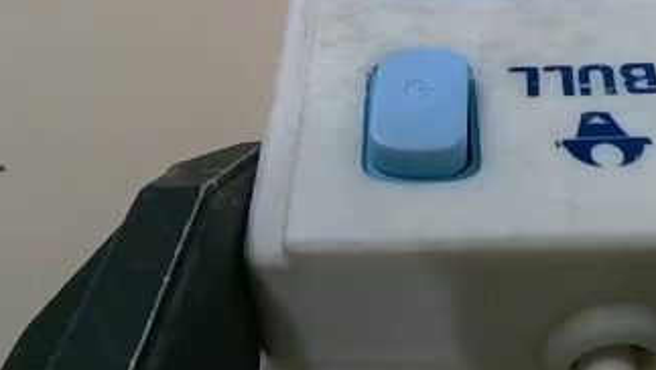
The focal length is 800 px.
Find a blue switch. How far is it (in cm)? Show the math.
Position in the image: (421, 86)
Endpoints: (366, 114), (472, 114)
Size in pixels = 472 − 366 = 106 px
Physical size ≈ 1.1 cm
Depth = focal length × physical size ÷ size in pixels = 800 × 1.1 ÷ 106 = 8.3 cm
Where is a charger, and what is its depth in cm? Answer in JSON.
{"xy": [516, 206], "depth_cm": 7.8}
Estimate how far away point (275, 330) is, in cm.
8.2
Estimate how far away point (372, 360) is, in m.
0.09
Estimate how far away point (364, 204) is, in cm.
7.8
